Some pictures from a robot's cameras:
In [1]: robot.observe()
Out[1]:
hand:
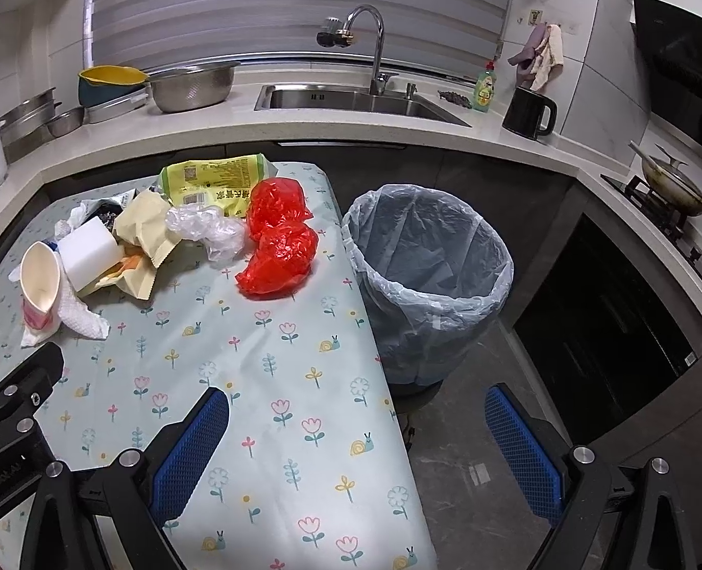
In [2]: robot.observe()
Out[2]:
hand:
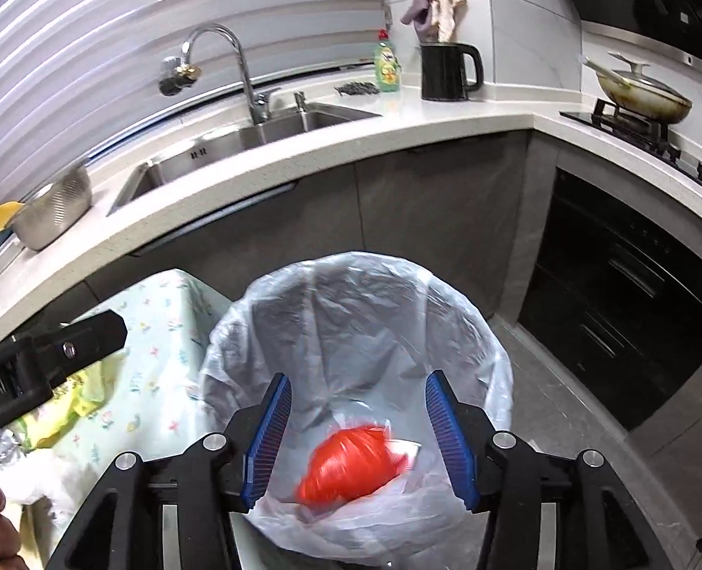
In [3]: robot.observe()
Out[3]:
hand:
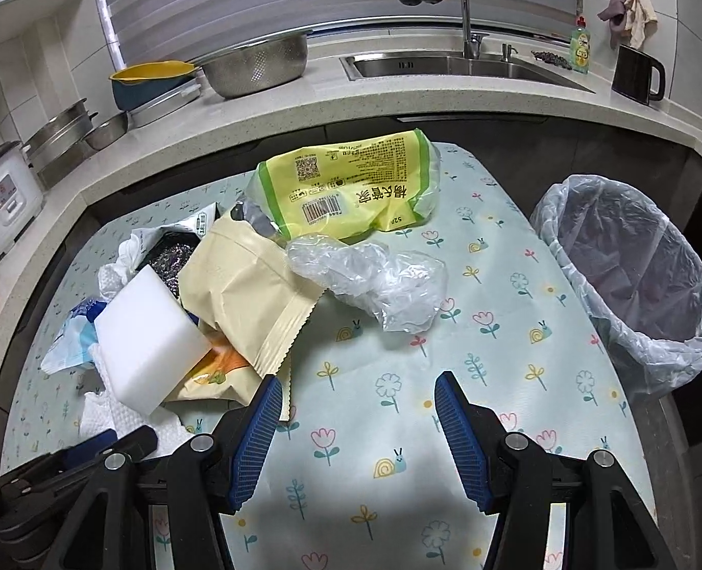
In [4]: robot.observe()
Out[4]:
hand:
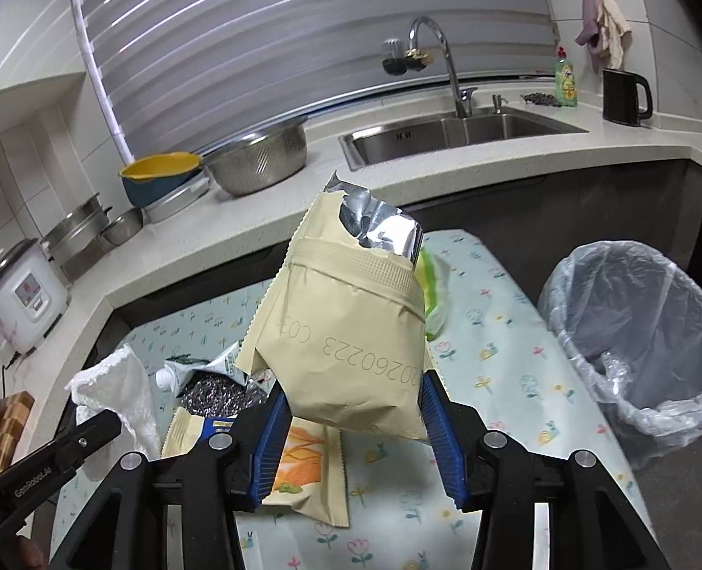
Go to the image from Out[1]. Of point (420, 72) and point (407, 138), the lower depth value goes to point (407, 138).
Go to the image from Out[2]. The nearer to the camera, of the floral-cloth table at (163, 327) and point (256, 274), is the floral-cloth table at (163, 327).
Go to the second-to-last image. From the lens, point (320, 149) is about 9.9 inches away.
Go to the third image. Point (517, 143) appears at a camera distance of 19.2 inches.
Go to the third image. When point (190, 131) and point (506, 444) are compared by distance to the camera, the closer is point (506, 444).
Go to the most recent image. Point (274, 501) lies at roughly 7.0 inches from the camera.
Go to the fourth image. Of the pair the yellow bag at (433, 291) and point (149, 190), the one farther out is point (149, 190).
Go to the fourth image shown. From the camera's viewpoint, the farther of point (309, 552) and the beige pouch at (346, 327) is point (309, 552).
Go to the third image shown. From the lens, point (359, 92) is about 16.8 inches away.
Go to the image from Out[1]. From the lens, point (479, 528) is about 27.8 inches away.
